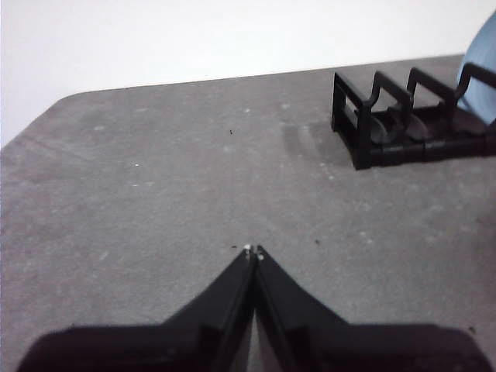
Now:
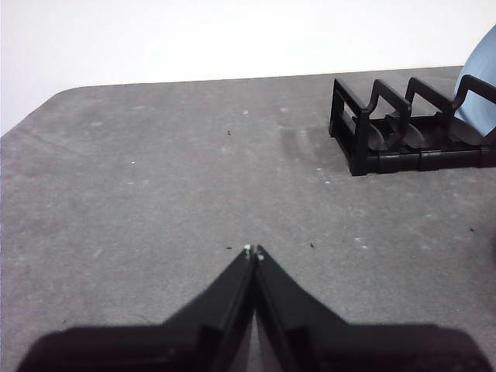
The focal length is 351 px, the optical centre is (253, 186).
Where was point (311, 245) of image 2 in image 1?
[317, 241]
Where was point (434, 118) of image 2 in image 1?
[437, 108]
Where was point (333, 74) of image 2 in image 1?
[333, 68]
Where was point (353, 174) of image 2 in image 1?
[356, 168]
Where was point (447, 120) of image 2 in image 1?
[450, 109]
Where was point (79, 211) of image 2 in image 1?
[85, 215]
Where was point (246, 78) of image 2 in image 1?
[246, 76]
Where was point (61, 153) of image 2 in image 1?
[66, 158]
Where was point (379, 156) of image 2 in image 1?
[382, 149]
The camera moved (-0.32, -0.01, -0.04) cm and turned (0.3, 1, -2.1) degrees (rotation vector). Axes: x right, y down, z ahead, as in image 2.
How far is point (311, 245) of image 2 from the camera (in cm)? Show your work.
In image 1: (317, 241)
Lens distortion: small
With the camera's turn undone = (317, 241) rotated by (-0.3, -1, 2.1) degrees = (309, 245)
Shift in x = 309 − 311 = -2 px, too small to triangulate
Depth by eye ≈ 30.6 cm
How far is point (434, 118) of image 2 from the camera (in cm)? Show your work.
In image 1: (437, 108)
Lens distortion: small
With the camera's turn undone = (437, 108) rotated by (-0.3, -1, 2.1) degrees = (432, 117)
Shift in x = 432 − 434 = -2 px, too small to triangulate
Depth by eye ≈ 47.9 cm
